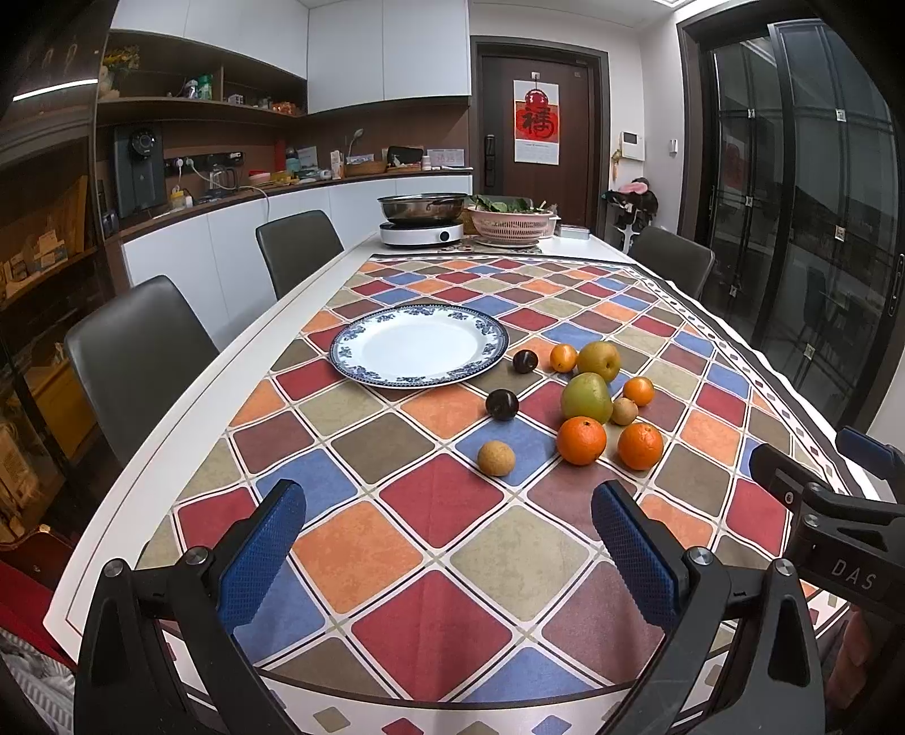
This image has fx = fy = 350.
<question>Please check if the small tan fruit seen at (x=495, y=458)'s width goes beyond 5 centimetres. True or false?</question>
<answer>False</answer>
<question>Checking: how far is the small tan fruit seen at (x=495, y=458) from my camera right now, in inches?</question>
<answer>9.8 inches</answer>
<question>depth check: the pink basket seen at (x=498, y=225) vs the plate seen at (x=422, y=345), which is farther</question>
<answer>The pink basket</answer>
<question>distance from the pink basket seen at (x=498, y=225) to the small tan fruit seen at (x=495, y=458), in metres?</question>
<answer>0.781 metres</answer>
